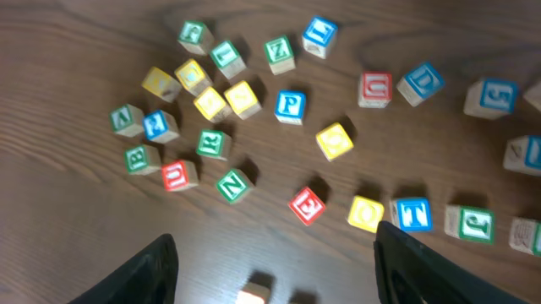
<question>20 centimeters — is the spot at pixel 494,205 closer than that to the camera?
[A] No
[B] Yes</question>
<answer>A</answer>
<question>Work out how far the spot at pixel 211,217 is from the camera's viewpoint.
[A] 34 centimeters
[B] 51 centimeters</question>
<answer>A</answer>
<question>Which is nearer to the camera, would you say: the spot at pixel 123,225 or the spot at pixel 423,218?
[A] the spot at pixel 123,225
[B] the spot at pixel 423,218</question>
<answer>B</answer>
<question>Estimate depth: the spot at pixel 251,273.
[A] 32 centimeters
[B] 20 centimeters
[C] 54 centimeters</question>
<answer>A</answer>
